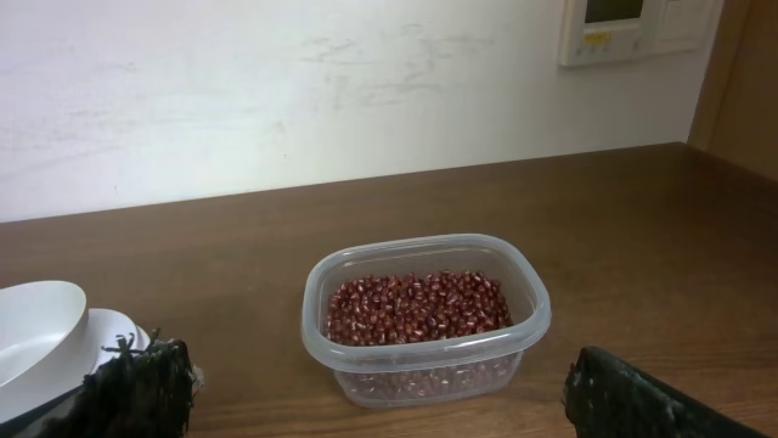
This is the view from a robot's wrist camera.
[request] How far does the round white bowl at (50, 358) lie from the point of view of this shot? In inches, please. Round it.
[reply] About 9 inches.
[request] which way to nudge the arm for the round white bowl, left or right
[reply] Left.
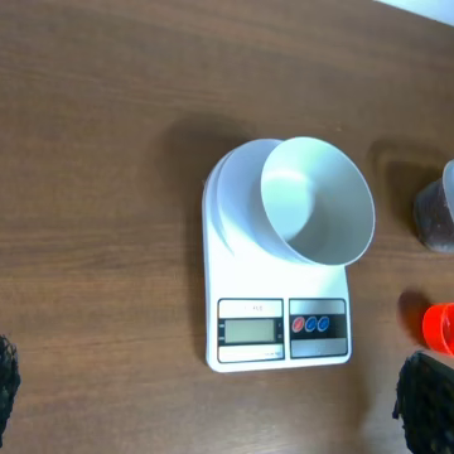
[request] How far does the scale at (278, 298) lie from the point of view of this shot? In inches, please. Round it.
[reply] About 15 inches.
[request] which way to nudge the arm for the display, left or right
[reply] Right.
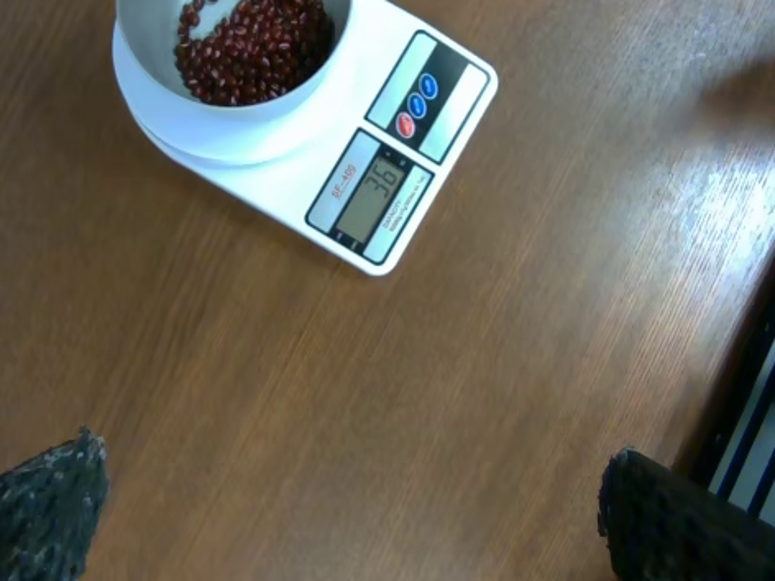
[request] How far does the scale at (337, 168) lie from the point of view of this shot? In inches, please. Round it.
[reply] About 13 inches.
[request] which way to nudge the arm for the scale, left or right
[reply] Left.
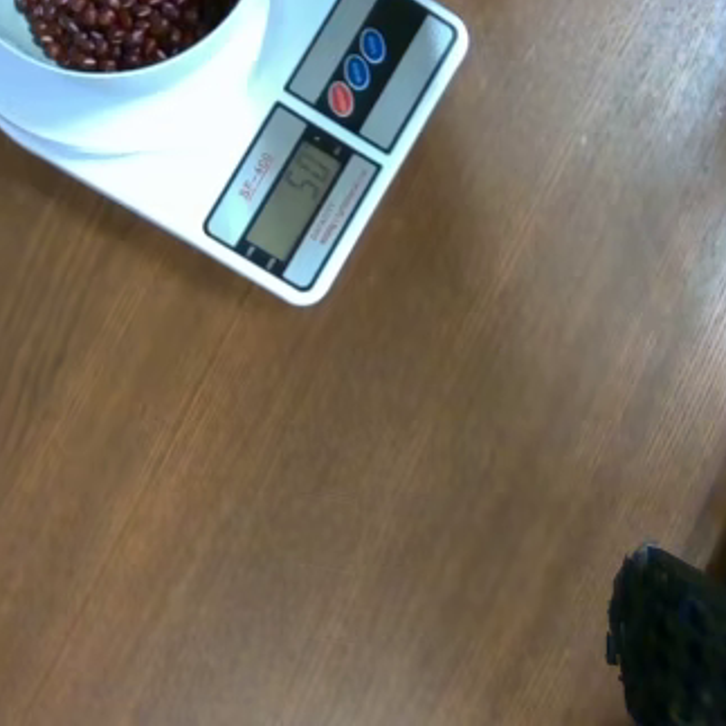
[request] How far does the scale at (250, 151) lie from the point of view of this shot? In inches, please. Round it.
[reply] About 13 inches.
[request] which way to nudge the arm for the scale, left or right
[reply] Left.
